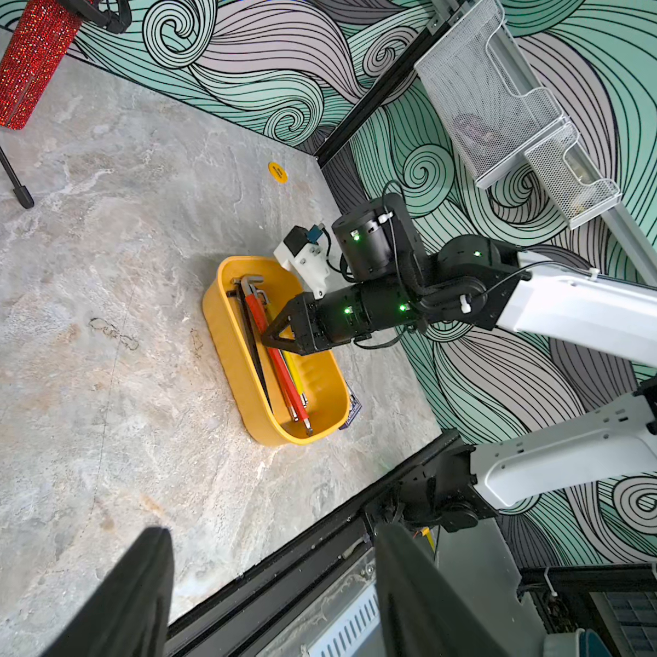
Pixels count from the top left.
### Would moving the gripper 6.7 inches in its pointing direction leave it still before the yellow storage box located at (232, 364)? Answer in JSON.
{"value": true}

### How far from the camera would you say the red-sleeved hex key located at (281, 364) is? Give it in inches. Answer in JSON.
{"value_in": 21.1}

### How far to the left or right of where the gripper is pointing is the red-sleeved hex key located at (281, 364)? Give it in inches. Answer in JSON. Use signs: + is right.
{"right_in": 0.4}

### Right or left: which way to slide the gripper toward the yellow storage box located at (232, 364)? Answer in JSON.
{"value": "left"}

